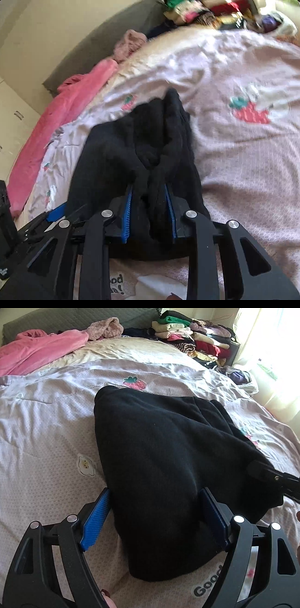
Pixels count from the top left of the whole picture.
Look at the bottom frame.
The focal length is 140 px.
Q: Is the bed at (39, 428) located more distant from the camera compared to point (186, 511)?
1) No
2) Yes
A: 2) Yes
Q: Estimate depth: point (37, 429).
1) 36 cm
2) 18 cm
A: 2) 18 cm
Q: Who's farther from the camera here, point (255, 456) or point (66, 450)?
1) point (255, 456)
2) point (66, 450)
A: 2) point (66, 450)
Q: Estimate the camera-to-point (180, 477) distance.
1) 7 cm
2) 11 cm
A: 2) 11 cm
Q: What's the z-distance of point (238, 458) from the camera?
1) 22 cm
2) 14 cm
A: 2) 14 cm
